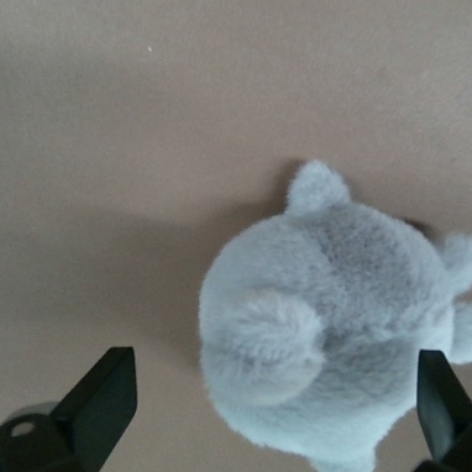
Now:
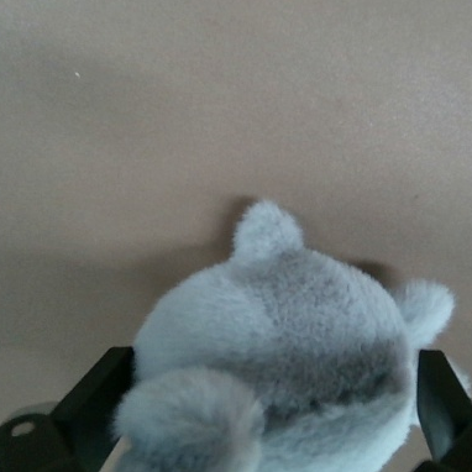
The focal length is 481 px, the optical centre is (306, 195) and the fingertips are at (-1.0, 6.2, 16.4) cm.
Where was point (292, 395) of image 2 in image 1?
[347, 318]
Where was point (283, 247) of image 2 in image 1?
[333, 201]
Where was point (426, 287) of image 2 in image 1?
[464, 238]
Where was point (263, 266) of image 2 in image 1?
[316, 216]
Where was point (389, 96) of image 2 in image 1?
[428, 66]
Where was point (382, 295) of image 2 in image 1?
[424, 243]
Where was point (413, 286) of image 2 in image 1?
[452, 237]
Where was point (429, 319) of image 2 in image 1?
[467, 267]
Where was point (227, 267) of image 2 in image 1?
[284, 217]
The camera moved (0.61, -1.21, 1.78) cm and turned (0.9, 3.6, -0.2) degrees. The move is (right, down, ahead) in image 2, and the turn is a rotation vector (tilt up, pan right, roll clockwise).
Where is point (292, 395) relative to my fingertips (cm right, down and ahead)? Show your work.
Match in image 1: (347, 318)
Lens distortion: small
Corrected for the turn = (347, 318) rotated by (-0.9, -3.6, 0.2) degrees = (316, 326)
Shift in y = 326 - 395 = -69 px
Pixels from centre = 326 - 195 = 131 px
Depth = (focal length * move down - pixels from centre * move ahead) / shift = (481 * (-1.21) - 131 * 1.78) / (-69) = (-582.01 - 233.18) / (-69) = -815.19 / (-69) = 11.8 cm
Right of the camera = (x - centre x) * depth / focal length = (292 - 306) * 11.8 / 481 = -0.3 cm
Down from the camera = (y - centre y) * depth / focal length = (395 - 195) * 11.8 / 481 = 4.9 cm
Offset = (right, down, depth) - fingertips = (-0.3, 4.9, 11.8) - (-1.0, 6.2, 16.4) = (0.7, -1.3, -4.6) cm
If I closed now, would that point be between the fingertips? maybe
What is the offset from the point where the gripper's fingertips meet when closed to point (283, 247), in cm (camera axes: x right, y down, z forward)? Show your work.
Match in image 1: (333, 201)
Lens distortion: small
Corrected for the turn = (333, 201) rotated by (-0.9, -3.6, 0.2) degrees = (303, 209)
Shift in y = 209 - 247 = -38 px
Pixels from centre = 209 - 195 = 14 px
Depth = (focal length * move down - pixels from centre * move ahead) / shift = (481 * (-1.21) - 14 * 1.78) / (-38) = (-582.01 - 24.92) / (-38) = -606.93 / (-38) = 16.0 cm
Right of the camera = (x - centre x) * depth / focal length = (283 - 306) * 16.0 / 481 = -0.8 cm
Down from the camera = (y - centre y) * depth / focal length = (247 - 195) * 16.0 / 481 = 1.7 cm
Offset = (right, down, depth) - fingertips = (-0.8, 1.7, 16.0) - (-1.0, 6.2, 16.4) = (0.2, -4.5, -0.4) cm
If I closed now, would that point be between the fingertips? no
